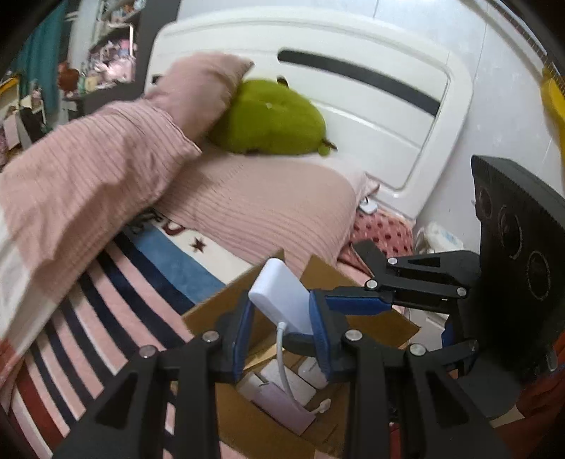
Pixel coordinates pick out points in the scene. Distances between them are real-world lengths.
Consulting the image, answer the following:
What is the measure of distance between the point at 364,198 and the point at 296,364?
1.630ft

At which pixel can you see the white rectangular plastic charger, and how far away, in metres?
(283, 297), 0.099 metres

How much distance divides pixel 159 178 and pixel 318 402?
1.558 ft

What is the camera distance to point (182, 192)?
44.3 centimetres

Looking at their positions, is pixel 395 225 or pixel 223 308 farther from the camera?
pixel 395 225

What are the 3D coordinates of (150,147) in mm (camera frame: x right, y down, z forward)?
(-248, -172, 330)

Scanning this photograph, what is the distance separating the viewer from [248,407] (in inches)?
6.62

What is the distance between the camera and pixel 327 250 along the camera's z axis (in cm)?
38.6

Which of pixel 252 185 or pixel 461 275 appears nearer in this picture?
pixel 461 275

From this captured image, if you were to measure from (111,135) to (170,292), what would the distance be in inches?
12.78

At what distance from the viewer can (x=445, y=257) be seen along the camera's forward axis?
12.0cm

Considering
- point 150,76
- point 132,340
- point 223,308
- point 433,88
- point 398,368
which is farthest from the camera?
point 150,76

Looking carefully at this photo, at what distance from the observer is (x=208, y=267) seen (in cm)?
39.5

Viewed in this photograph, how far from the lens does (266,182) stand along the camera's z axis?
47.2 cm

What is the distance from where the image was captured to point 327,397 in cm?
25.0

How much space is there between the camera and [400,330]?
7.50 inches

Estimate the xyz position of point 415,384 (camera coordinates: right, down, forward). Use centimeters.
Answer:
(4.3, 4.7, 4.7)

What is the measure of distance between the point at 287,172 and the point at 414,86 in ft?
1.48
